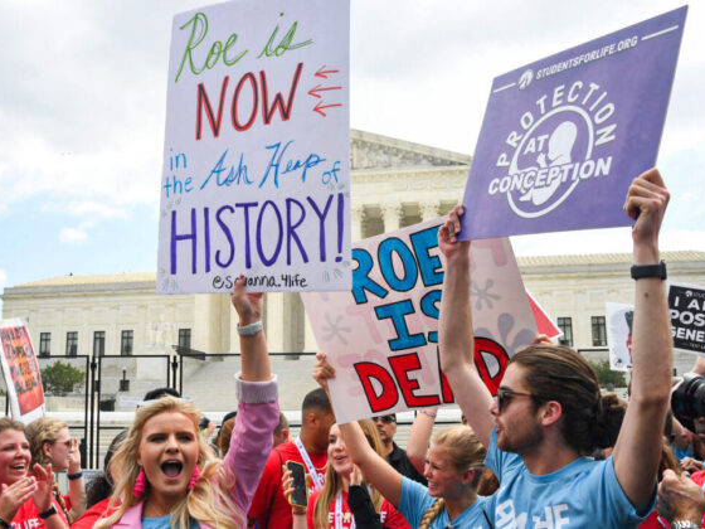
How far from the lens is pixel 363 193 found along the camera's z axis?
52312mm

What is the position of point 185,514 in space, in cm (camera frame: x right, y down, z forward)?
(-57, 85, 268)

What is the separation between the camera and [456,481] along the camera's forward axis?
129 inches

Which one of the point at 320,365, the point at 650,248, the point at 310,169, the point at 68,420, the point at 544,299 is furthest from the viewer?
the point at 544,299

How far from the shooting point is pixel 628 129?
2.41 metres

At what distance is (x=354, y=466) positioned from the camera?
11.8 feet

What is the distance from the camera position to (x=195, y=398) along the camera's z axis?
108 ft

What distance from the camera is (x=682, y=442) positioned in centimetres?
527

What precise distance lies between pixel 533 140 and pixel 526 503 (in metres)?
1.25

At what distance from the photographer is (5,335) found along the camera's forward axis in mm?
7233

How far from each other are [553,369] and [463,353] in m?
0.57

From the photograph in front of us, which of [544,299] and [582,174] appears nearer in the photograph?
[582,174]

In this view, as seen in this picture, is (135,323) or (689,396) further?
(135,323)

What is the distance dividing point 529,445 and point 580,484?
20 centimetres

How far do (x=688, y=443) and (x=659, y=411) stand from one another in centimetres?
369

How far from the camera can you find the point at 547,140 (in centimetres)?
273

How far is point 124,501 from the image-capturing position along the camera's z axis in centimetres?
278

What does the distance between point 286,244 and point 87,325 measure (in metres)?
66.7

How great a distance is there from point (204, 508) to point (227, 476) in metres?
0.18

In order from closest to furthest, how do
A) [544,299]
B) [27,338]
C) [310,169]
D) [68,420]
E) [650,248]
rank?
[650,248] < [310,169] < [27,338] < [68,420] < [544,299]

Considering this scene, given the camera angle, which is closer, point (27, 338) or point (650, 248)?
point (650, 248)

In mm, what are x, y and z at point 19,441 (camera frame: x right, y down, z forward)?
(-1679, 892, 4016)

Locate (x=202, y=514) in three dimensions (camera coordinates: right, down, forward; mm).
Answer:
(-505, 839, 2657)
